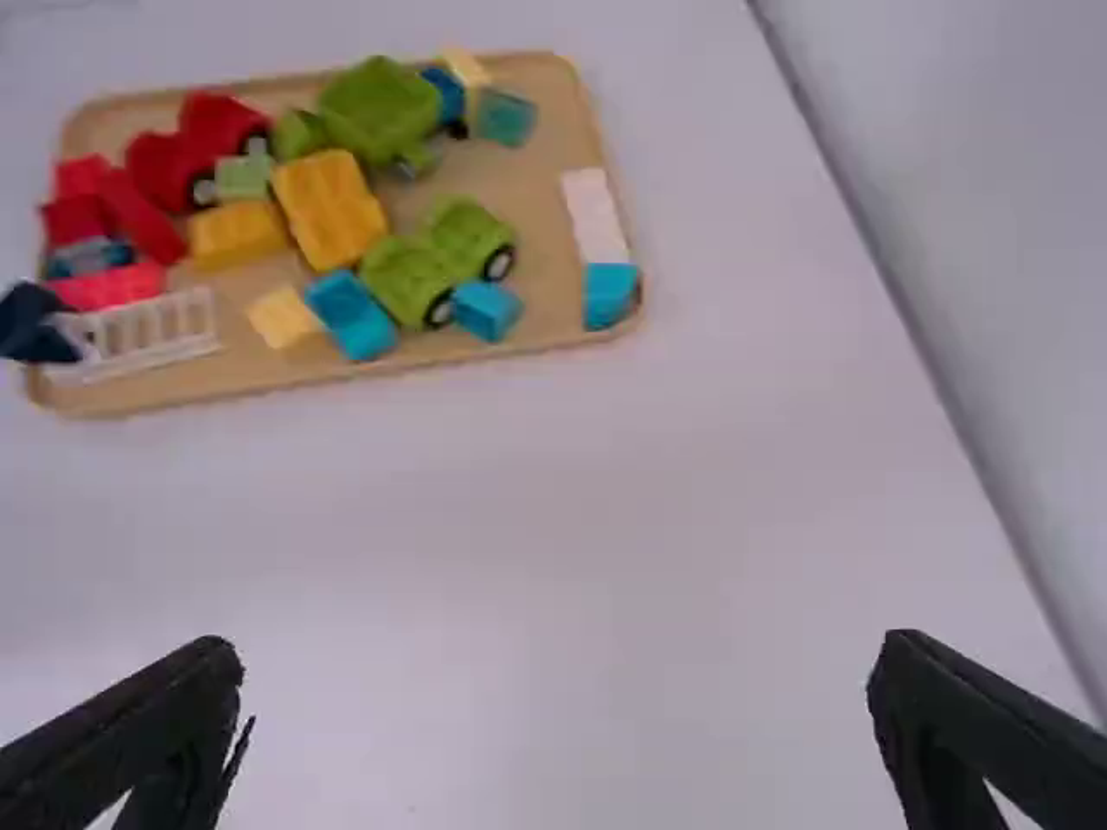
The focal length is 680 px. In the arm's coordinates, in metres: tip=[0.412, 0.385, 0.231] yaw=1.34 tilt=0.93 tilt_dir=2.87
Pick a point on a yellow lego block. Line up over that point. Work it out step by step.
Yellow lego block: at (336, 220)
Spot straight below the gripper: (538, 745)
Error right in the picture ≈ -0.132 m
Error up in the picture ≈ 0.303 m
Picture right, in the arm's axes = (cos(yaw), sin(yaw)) = (cos(1.34), sin(1.34)) = (0.229, 0.973)
Picture up, in the arm's axes = (-sin(yaw), cos(yaw)) = (-0.973, 0.229)
Move = error right × picture right + error up × picture up = -0.132 × (0.229, 0.973) + 0.303 × (-0.973, 0.229) = (-0.325, -0.059) m
New position = tip + move = (0.412, 0.385) + (-0.325, -0.059) = (0.087, 0.326) m
Length of the move = √((-0.325)² + (-0.059)²) = 0.330 m
Lined up before the move (within 0.02 m)? 0.330 ≥ 0.02, so no
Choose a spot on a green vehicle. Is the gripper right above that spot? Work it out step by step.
Green vehicle: at (412, 272)
Spot straight below the gripper: (538, 745)
Error right in the picture ≈ -0.080 m
Error up in the picture ≈ 0.264 m
Picture right, in the arm's axes = (cos(yaw), sin(yaw)) = (cos(1.34), sin(1.34)) = (0.229, 0.973)
Picture up, in the arm's axes = (-sin(yaw), cos(yaw)) = (-0.973, 0.229)
Move = error right × picture right + error up × picture up = -0.080 × (0.229, 0.973) + 0.264 × (-0.973, 0.229) = (-0.275, -0.017) m
New position = tip + move = (0.412, 0.385) + (-0.275, -0.017) = (0.137, 0.368) m
Length of the move = √((-0.275)² + (-0.017)²) = 0.276 m
Lined up (within 0.02 m)? 0.276 ≥ 0.02, so no
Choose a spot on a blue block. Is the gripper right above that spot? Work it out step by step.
Blue block: at (486, 310)
Spot straight below the gripper: (538, 745)
Error right in the picture ≈ -0.033 m
Error up in the picture ≈ 0.232 m
Picture right, in the arm's axes = (cos(yaw), sin(yaw)) = (cos(1.34), sin(1.34)) = (0.229, 0.973)
Picture up, in the arm's axes = (-sin(yaw), cos(yaw)) = (-0.973, 0.229)
Move = error right × picture right + error up × picture up = -0.033 × (0.229, 0.973) + 0.232 × (-0.973, 0.229) = (-0.233, 0.021) m
New position = tip + move = (0.412, 0.385) + (-0.233, 0.021) = (0.179, 0.406) m
Length of the move = √((-0.233)² + 0.021²) = 0.234 m
Lined up (within 0.02 m)? 0.234 ≥ 0.02, so no
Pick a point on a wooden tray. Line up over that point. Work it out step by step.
Wooden tray: at (516, 182)
Spot straight below the gripper: (538, 745)
Error right in the picture ≈ -0.019 m
Error up in the picture ≈ 0.362 m
Picture right, in the arm's axes = (cos(yaw), sin(yaw)) = (cos(1.34), sin(1.34)) = (0.229, 0.973)
Picture up, in the arm's axes = (-sin(yaw), cos(yaw)) = (-0.973, 0.229)
Move = error right × picture right + error up × picture up = -0.019 × (0.229, 0.973) + 0.362 × (-0.973, 0.229) = (-0.357, 0.064) m
New position = tip + move = (0.412, 0.385) + (-0.357, 0.064) = (0.055, 0.449) m
Length of the move = √((-0.357)² + 0.064²) = 0.363 m
Lined up before the move (within 0.02 m)? 0.363 ≥ 0.02, so no
